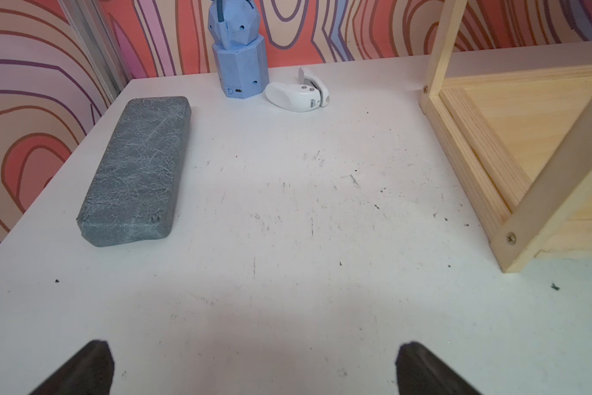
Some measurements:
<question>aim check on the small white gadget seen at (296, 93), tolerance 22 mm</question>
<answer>No.</answer>
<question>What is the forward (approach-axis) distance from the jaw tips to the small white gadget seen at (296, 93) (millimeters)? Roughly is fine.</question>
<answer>260 mm.</answer>
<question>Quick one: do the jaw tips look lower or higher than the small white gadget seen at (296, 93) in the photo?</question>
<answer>Lower.</answer>
